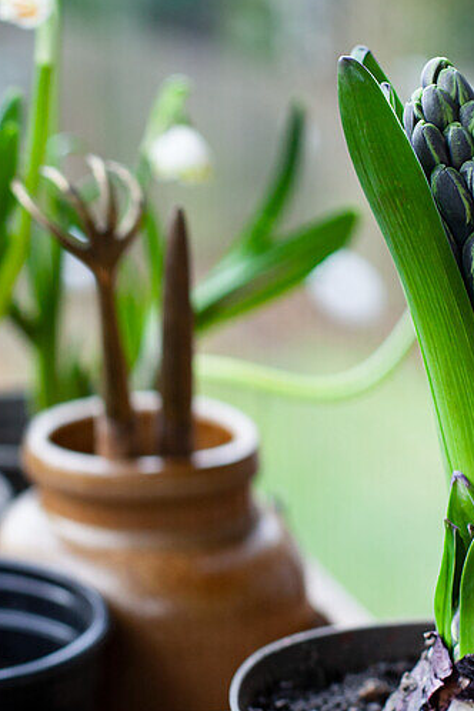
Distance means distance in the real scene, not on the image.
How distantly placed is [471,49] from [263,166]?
250 mm

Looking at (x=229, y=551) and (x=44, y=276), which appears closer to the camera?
(x=229, y=551)

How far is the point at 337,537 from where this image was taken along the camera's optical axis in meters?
1.48

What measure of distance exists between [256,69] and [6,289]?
0.77 meters

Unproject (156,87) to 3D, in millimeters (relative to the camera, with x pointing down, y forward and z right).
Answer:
(-251, 1440, -76)

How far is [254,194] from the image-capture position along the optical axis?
147cm

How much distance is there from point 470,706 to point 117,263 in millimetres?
276

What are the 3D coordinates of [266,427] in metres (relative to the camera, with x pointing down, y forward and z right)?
(0.07, 1.47, 0.03)

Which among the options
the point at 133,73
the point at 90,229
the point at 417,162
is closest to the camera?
the point at 417,162

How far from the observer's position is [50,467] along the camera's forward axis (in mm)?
714

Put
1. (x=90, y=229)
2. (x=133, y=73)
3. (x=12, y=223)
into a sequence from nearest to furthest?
(x=90, y=229)
(x=12, y=223)
(x=133, y=73)

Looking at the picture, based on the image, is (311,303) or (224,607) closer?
(224,607)

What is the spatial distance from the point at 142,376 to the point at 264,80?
644 mm

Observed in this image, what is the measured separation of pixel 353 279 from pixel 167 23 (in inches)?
12.0

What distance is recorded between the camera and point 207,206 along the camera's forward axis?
56.6 inches

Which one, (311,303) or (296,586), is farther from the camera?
(311,303)

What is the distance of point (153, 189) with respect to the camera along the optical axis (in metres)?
1.50

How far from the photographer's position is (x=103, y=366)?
0.71 m

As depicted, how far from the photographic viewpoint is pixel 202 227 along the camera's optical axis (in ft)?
4.66

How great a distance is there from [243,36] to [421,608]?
566 mm

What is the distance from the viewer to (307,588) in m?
0.77

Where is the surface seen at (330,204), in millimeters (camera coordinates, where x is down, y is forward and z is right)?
(-147, 1502, 91)

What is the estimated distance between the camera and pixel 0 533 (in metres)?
0.76
